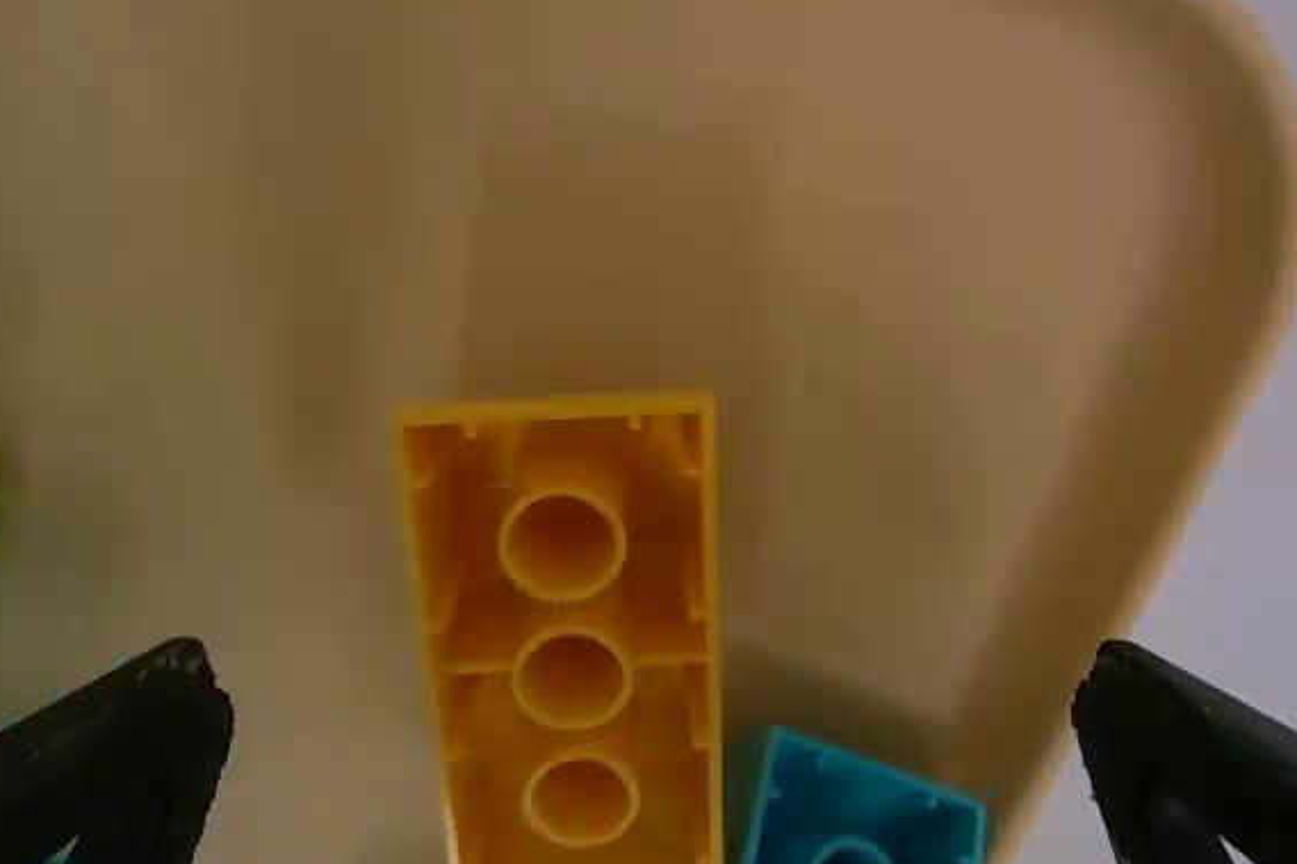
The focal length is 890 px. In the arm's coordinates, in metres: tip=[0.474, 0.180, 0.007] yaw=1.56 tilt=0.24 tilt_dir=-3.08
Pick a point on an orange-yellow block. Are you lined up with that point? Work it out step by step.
Orange-yellow block: at (577, 593)
Spot straight below the gripper: (646, 675)
Error right in the picture ≈ -0.008 m
Error up in the picture ≈ 0.011 m
Picture right, in the arm's axes = (cos(yaw), sin(yaw)) = (cos(1.56), sin(1.56)) = (0.011, 1.000)
Picture up, in the arm's axes = (-sin(yaw), cos(yaw)) = (-1.000, 0.011)
Move = error right × picture right + error up × picture up = -0.008 × (0.011, 1.000) + 0.011 × (-1.000, 0.011) = (-0.011, -0.008) m
Target = tip + move = (0.474, 0.180) + (-0.011, -0.008) = (0.463, 0.172) m
Distance to move = √((-0.011)² + (-0.008)²) = 0.014 m
Lined up (within 0.02 m)? 0.014 < 0.02, so yes
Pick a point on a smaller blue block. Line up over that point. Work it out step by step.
Smaller blue block: at (874, 821)
Spot straight below the gripper: (646, 675)
Error right in the picture ≈ 0.029 m
Error up in the picture ≈ -0.031 m
Picture right, in the arm's axes = (cos(yaw), sin(yaw)) = (cos(1.56), sin(1.56)) = (0.011, 1.000)
Picture up, in the arm's axes = (-sin(yaw), cos(yaw)) = (-1.000, 0.011)
Move = error right × picture right + error up × picture up = 0.029 × (0.011, 1.000) + (-0.031) × (-1.000, 0.011) = (0.031, 0.029) m
Target = tip + move = (0.474, 0.180) + (0.031, 0.029) = (0.505, 0.209) m
Distance to move = √(0.031² + 0.029²) = 0.042 m
Lined up before moving (within 0.02 m)? 0.042 ≥ 0.02, so no
